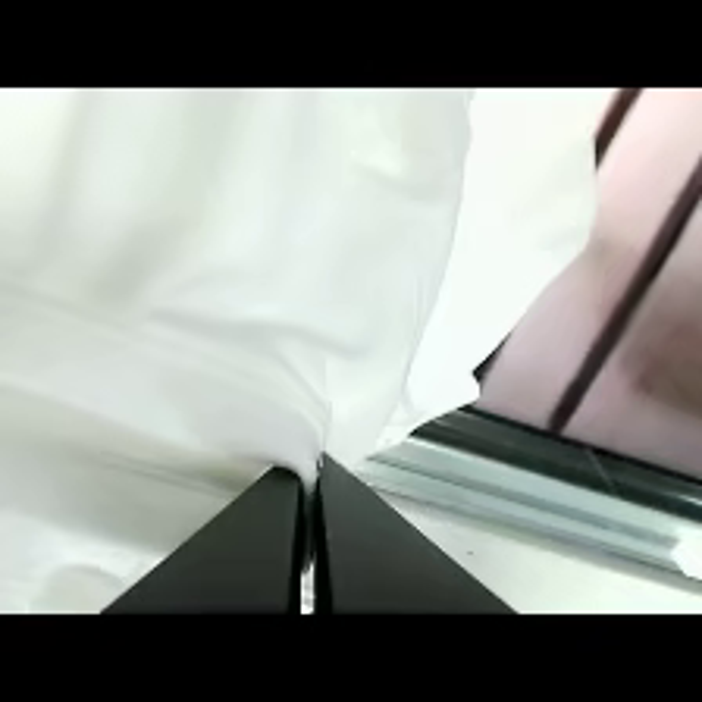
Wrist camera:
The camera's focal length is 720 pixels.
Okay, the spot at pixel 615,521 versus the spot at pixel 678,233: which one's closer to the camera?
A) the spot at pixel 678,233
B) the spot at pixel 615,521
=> A)
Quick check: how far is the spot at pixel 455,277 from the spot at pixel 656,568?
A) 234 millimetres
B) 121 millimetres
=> A)
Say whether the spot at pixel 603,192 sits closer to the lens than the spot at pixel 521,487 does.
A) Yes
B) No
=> A)
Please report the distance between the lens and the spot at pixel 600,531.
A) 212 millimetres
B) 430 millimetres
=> B)
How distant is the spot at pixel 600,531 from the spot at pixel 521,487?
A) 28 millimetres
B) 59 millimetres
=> B)
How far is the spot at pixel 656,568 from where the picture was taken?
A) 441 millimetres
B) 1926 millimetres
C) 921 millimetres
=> A)
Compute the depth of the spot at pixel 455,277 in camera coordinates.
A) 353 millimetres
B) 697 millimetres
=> A)
